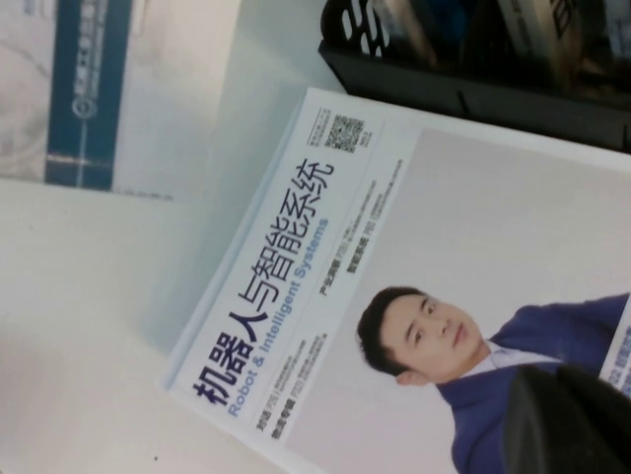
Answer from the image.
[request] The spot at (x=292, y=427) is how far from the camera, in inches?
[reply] about 13.2 in
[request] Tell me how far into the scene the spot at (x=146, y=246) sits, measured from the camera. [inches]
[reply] about 18.7 in
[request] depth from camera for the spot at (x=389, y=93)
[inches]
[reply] about 14.0 in
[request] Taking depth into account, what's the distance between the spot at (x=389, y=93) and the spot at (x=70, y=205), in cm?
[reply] about 31.0 cm
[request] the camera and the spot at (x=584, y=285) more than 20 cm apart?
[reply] yes
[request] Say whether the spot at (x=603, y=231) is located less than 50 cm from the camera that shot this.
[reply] yes
